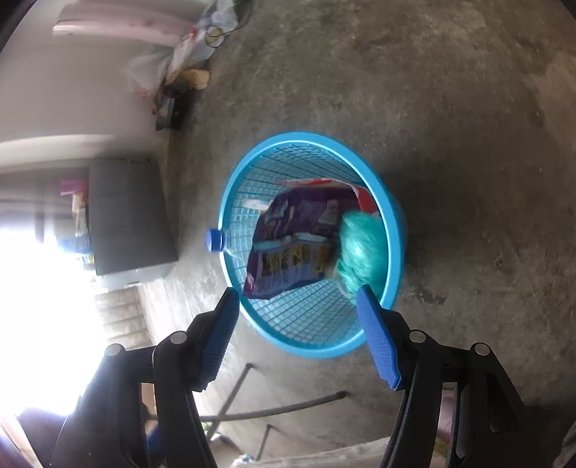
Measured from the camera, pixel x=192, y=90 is 77 cm away.
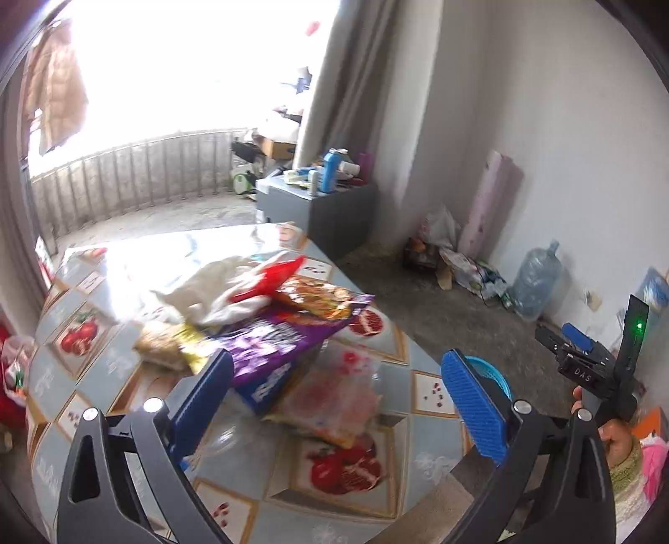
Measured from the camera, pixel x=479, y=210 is 132 cm away.
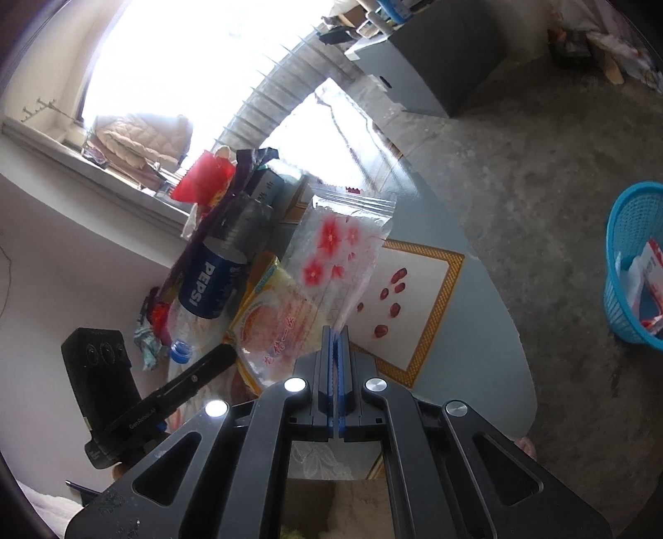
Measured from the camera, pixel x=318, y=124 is 30 cm away.
